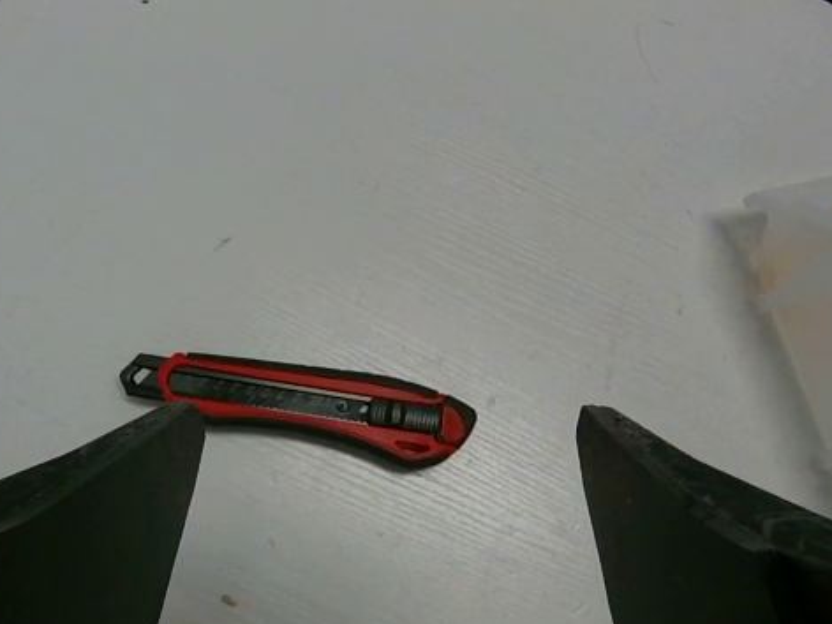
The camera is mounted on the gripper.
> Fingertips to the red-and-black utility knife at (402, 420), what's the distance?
16.6 centimetres.
